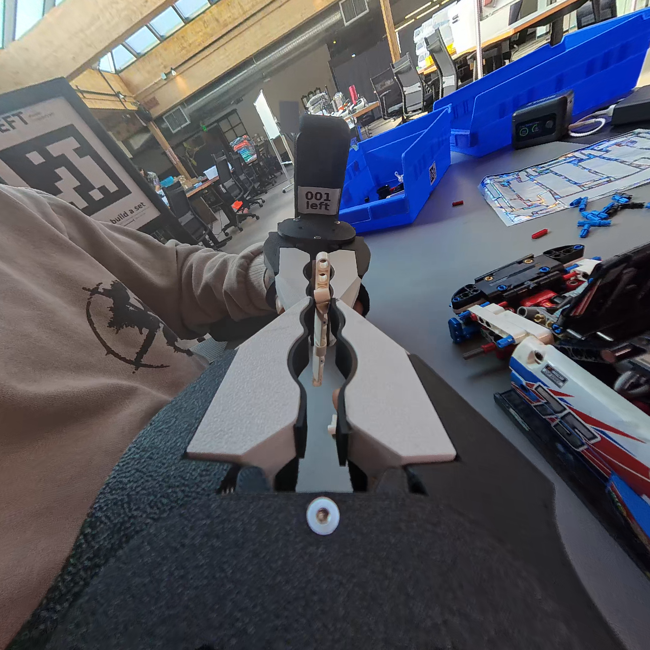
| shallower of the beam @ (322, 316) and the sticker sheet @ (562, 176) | beam |
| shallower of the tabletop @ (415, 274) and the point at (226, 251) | tabletop @ (415, 274) |
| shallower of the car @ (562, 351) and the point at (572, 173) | car @ (562, 351) |
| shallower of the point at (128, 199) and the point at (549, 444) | point at (549, 444) |
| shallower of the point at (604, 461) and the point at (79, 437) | point at (604, 461) |
